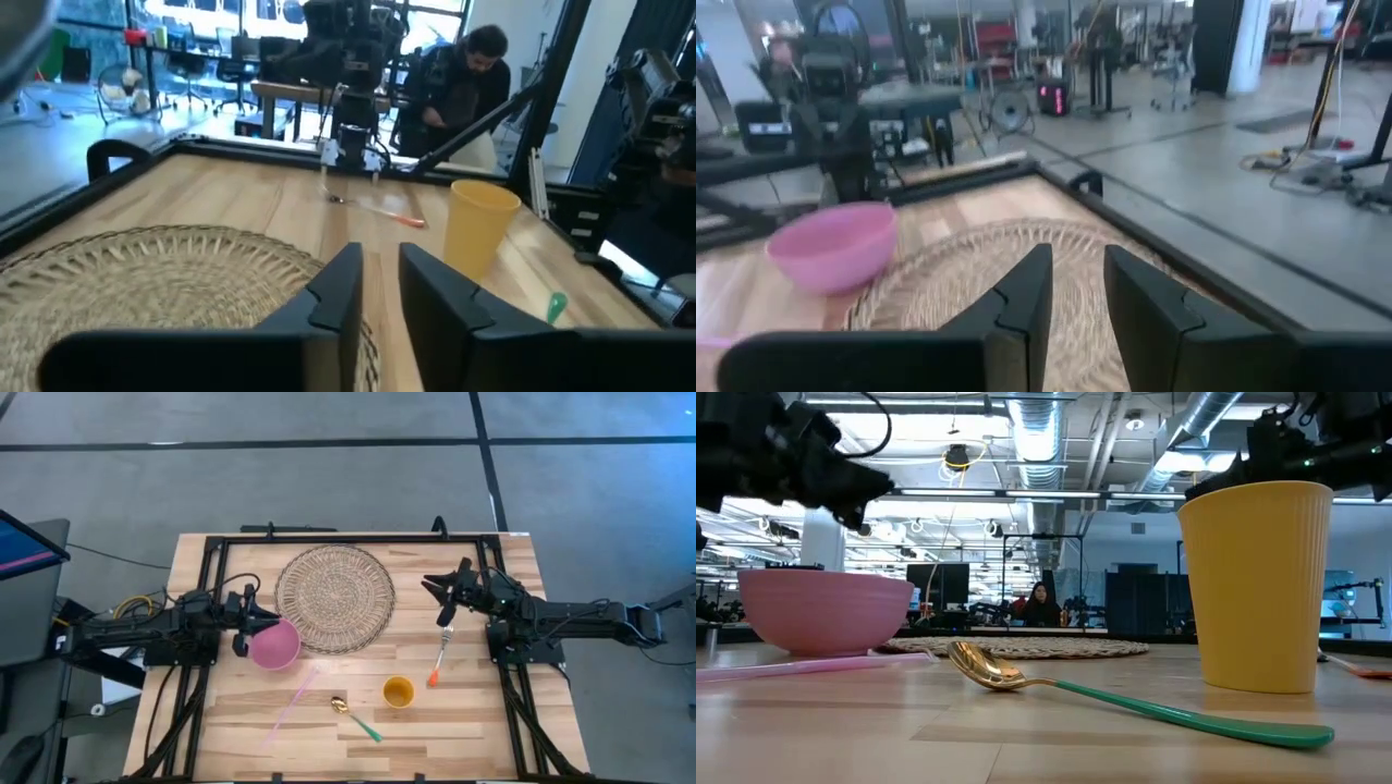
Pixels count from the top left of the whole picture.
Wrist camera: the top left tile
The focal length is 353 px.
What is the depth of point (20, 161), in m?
2.661
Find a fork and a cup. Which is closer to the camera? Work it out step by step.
Fork: pixel (375, 209), depth: about 60.1 cm
Cup: pixel (479, 226), depth: about 40.4 cm
Depths: 40.4 < 60.1
Closer to the camera: cup
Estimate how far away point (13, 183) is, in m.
2.327
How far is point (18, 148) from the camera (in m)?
2.873
